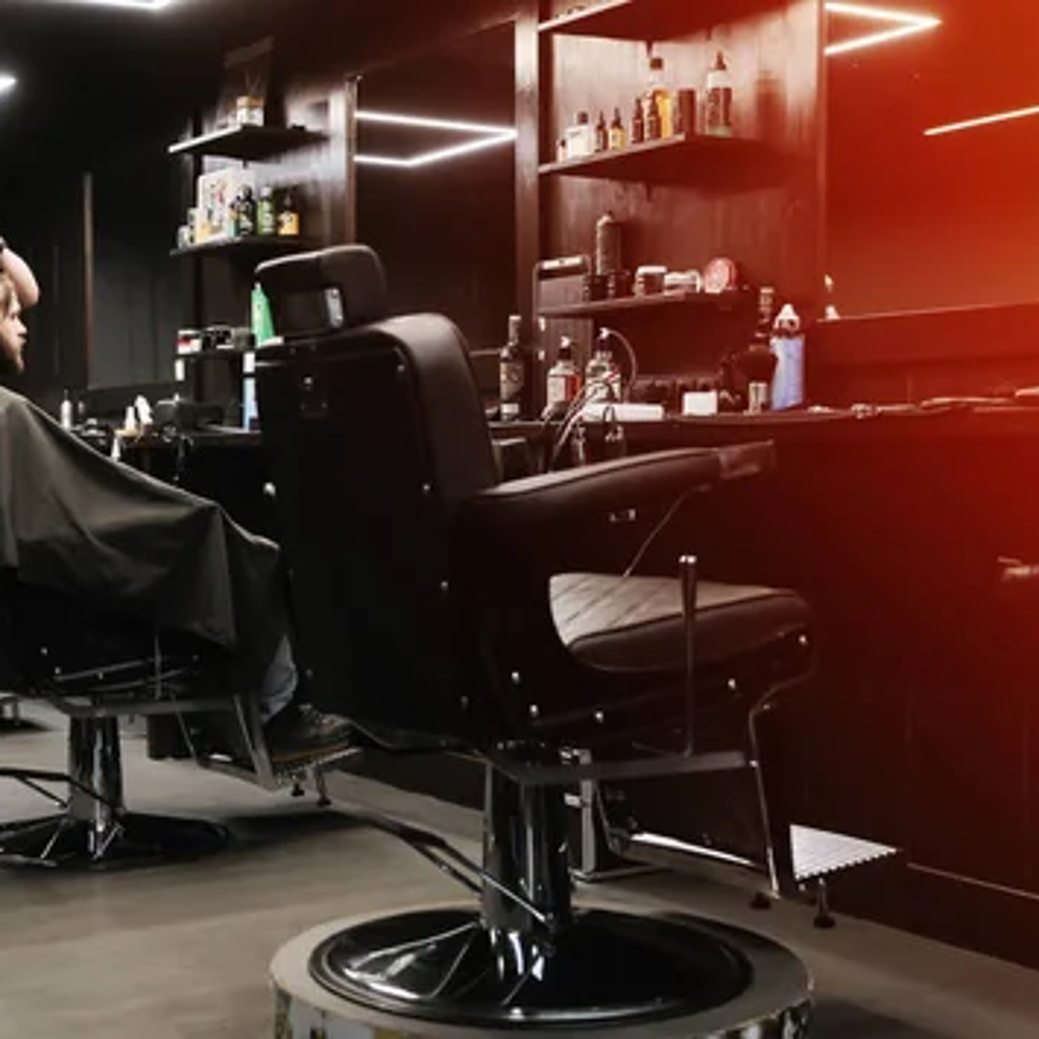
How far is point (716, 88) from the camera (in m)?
3.627
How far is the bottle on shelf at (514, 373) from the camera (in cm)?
427.7
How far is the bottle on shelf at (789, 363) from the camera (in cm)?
332.4
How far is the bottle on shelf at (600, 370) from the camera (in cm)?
394.3
